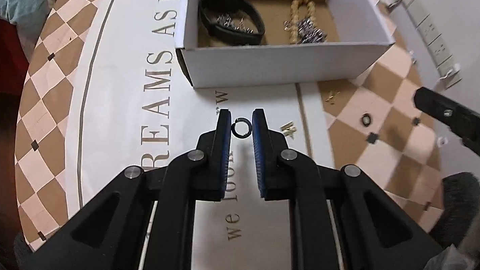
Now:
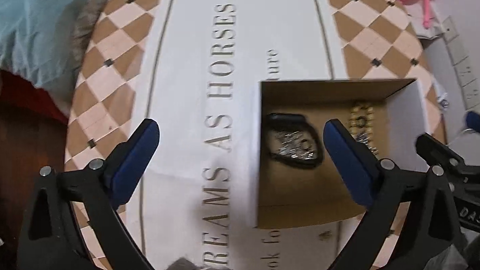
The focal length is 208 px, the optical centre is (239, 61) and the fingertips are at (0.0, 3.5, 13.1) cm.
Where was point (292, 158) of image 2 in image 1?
[232, 31]
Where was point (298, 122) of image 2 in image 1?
out of view
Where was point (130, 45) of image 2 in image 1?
out of view
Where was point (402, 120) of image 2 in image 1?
[344, 5]
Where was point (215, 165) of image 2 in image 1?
[159, 50]
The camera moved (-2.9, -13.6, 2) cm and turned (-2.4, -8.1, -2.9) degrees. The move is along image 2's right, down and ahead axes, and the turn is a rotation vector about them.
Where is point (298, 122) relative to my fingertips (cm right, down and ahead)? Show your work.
Match in image 1: out of view, so can't triangulate
Estimated depth ≈ 19.0 cm
Right of the camera ≈ 5.7 cm
Down from the camera ≈ 6.0 cm
Offset = (right, down, depth) - fingertips = (5.7, 6.0, 19.0) - (0.0, 3.5, 13.1) = (5.7, 2.5, 5.9) cm
Between the fingers? no
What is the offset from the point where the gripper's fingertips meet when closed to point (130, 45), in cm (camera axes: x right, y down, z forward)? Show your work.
Match in image 1: out of view, so can't triangulate
Estimated depth ≈ 27.5 cm
Right of the camera ≈ -16.0 cm
Down from the camera ≈ -2.3 cm
Offset = (right, down, depth) - fingertips = (-16.0, -2.3, 27.5) - (0.0, 3.5, 13.1) = (-16.0, -5.8, 14.4) cm
Between the fingers? no
